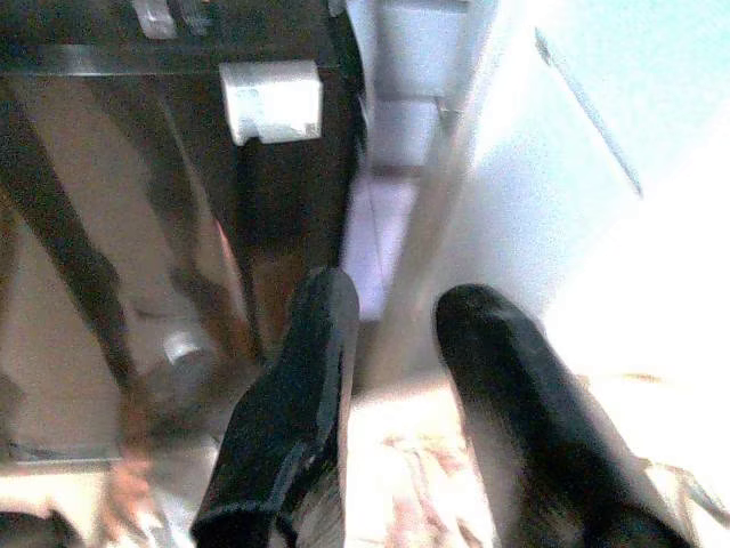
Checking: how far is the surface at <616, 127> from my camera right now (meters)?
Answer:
About 0.172 m
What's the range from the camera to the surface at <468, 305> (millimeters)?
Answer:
About 88 mm
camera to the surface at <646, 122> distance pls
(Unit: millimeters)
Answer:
About 159 mm
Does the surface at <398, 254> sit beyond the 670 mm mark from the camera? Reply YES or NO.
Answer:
NO
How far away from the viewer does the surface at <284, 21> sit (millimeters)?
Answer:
About 304 mm
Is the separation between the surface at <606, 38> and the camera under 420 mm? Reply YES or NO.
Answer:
YES
